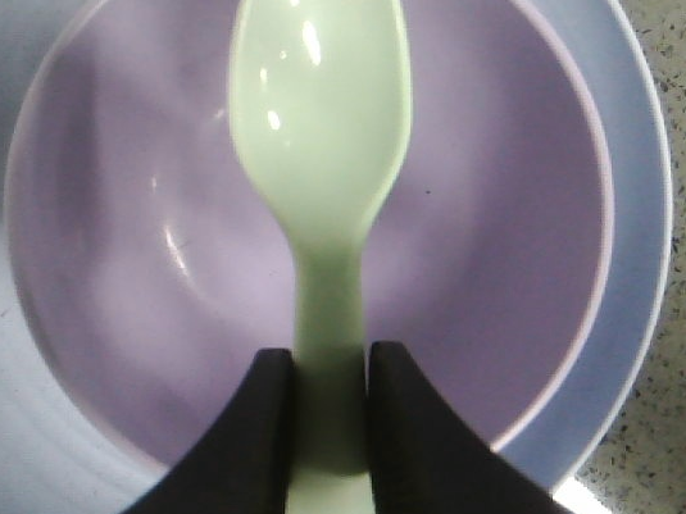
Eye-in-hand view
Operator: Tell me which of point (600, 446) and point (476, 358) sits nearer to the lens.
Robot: point (476, 358)
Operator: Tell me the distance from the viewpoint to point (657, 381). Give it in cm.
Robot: 21
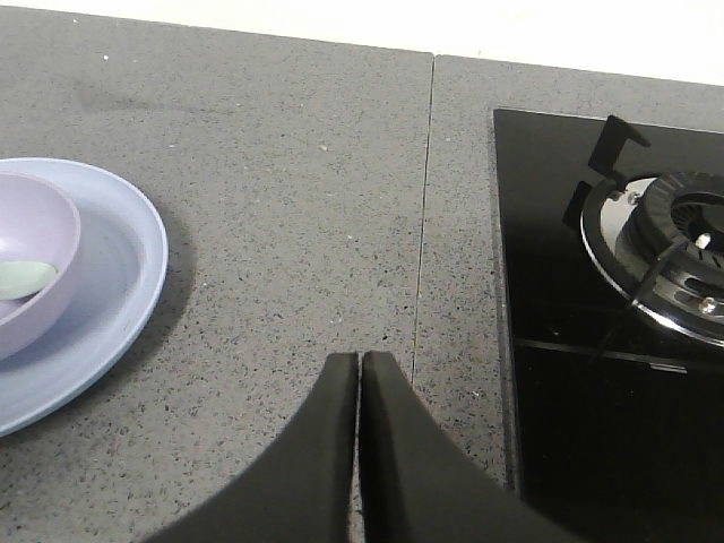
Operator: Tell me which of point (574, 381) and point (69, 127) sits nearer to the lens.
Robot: point (574, 381)
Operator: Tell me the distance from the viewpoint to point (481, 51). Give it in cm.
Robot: 61
